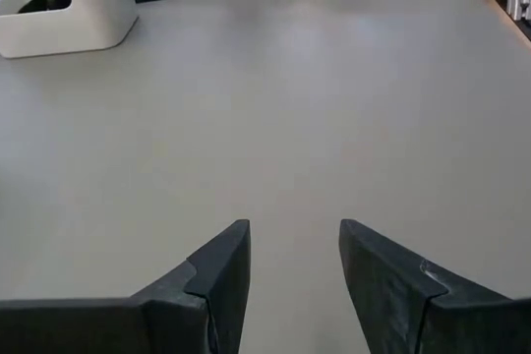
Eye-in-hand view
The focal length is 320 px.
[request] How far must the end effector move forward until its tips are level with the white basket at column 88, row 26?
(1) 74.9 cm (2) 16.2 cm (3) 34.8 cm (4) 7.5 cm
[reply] 3
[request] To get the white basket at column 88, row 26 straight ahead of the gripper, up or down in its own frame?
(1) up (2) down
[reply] 1
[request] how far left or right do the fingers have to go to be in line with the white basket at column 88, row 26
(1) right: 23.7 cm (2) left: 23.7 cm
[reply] 2
